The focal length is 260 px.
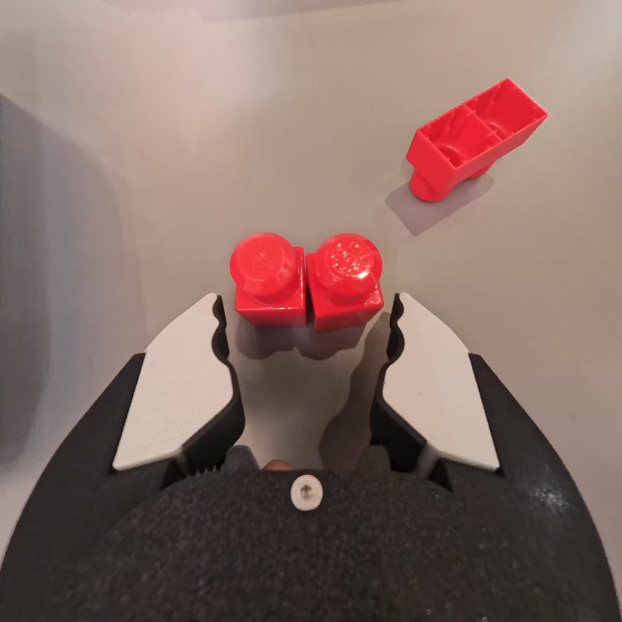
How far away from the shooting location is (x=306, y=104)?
7.56 inches

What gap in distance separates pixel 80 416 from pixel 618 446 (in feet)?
0.93

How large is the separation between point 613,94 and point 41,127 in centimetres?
41.6

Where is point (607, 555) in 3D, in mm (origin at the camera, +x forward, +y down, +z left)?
(122, 114, -139)

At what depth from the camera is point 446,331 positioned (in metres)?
0.10

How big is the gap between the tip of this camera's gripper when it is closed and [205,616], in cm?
12.0

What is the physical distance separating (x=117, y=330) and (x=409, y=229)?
0.618 ft

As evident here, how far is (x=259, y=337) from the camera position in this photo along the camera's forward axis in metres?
0.15

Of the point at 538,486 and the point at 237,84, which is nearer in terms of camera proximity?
the point at 538,486

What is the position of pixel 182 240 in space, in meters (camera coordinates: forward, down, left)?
(0.168, -0.045, 0.082)

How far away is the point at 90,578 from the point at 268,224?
6.38 inches

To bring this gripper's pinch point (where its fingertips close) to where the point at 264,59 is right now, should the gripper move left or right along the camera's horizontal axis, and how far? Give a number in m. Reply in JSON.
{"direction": "left", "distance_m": 0.035}

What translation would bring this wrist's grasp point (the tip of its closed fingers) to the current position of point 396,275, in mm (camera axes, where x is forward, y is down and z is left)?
(16, -12, -53)

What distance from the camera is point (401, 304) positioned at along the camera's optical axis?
113 millimetres

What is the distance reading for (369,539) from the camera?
1.70 inches

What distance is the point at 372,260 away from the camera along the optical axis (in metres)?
0.10

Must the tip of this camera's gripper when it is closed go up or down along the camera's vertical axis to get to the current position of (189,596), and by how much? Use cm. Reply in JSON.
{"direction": "down", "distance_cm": 5.1}

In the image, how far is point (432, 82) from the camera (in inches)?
7.65

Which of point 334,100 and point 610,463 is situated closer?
point 610,463

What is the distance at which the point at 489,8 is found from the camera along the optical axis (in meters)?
0.21

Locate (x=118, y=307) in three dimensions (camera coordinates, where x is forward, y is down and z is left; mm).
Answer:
(157, -2, 116)

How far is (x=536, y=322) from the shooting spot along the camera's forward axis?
15.0cm

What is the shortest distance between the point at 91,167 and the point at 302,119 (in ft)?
0.50

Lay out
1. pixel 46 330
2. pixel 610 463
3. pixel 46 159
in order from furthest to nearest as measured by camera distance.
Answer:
pixel 46 159 → pixel 46 330 → pixel 610 463

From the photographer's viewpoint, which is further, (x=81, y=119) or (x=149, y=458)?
(x=81, y=119)

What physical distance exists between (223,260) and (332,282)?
0.09m

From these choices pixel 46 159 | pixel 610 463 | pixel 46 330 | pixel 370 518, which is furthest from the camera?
pixel 46 159
